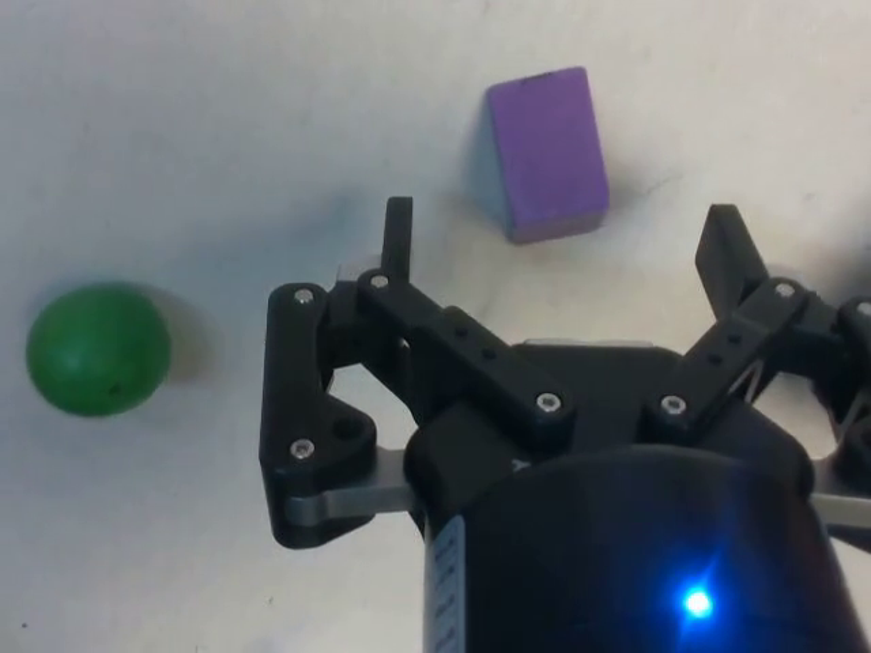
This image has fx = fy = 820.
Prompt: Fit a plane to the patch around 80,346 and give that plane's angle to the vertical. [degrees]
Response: Approximately 44 deg.

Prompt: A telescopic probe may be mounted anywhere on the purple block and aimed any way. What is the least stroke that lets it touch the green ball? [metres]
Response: Approximately 0.121 metres.

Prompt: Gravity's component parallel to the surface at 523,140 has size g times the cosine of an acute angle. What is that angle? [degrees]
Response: Approximately 46 deg.

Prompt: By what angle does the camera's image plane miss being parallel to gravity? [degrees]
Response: Approximately 49 deg.

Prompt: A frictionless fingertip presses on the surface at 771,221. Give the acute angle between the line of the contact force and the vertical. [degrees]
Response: Approximately 0 deg.

